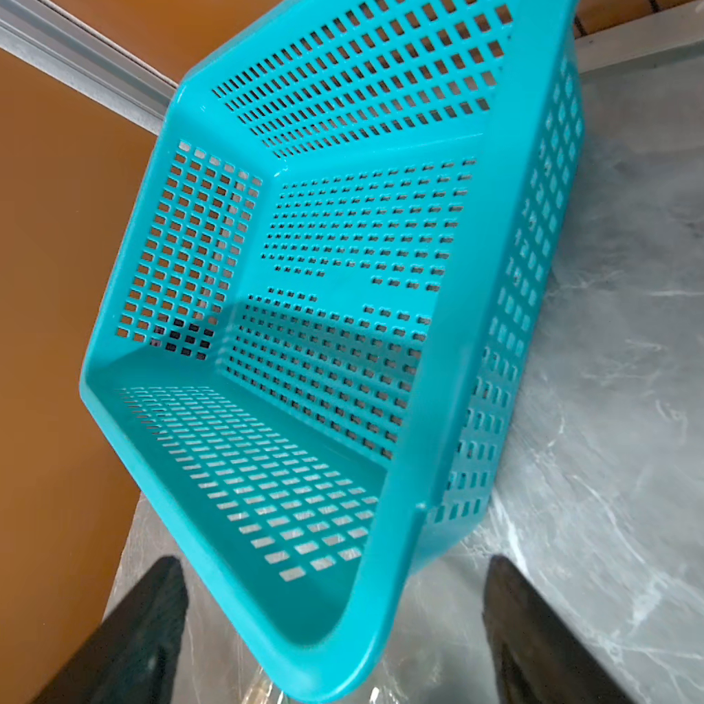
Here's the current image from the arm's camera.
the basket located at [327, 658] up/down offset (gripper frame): down 4.2 centimetres
